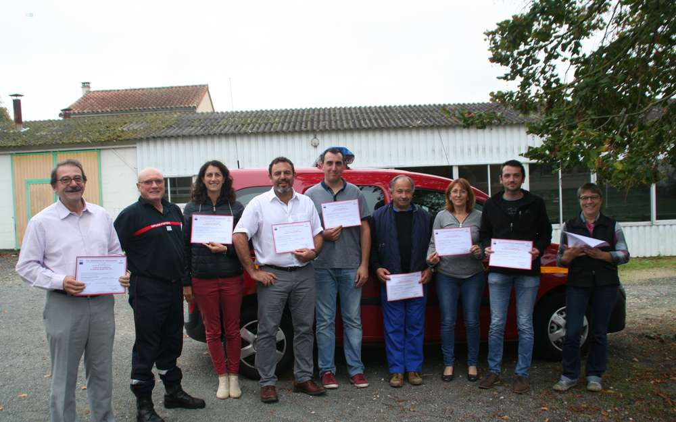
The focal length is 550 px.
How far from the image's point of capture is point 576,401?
455cm

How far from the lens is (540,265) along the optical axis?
4996 millimetres

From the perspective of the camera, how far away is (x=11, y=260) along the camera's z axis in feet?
49.6

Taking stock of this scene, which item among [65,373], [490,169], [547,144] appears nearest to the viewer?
[65,373]

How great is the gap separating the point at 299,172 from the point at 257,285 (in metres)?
1.31

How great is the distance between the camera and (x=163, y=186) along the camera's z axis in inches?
174

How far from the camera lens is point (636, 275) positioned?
11.2 meters

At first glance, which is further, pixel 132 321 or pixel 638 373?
pixel 132 321

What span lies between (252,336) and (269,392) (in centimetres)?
62

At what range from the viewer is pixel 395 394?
4.81 m

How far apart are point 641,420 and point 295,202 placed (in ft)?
10.4

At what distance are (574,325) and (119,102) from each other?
28875 millimetres

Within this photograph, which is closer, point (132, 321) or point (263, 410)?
point (263, 410)

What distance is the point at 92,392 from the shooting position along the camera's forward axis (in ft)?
12.7

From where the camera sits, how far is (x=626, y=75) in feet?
17.9

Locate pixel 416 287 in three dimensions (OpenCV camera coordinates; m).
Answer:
(0.70, 0.69, 4.95)

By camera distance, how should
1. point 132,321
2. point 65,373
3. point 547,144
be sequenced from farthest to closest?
1. point 132,321
2. point 547,144
3. point 65,373

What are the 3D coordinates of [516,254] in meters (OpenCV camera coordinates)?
(1.51, 0.37, 4.68)

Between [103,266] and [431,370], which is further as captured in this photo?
[431,370]

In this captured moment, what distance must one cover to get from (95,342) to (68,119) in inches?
732

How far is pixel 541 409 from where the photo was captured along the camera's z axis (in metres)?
4.42

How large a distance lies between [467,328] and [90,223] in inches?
129

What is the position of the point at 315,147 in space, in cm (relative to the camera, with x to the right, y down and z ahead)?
(-61, -171, 1494)
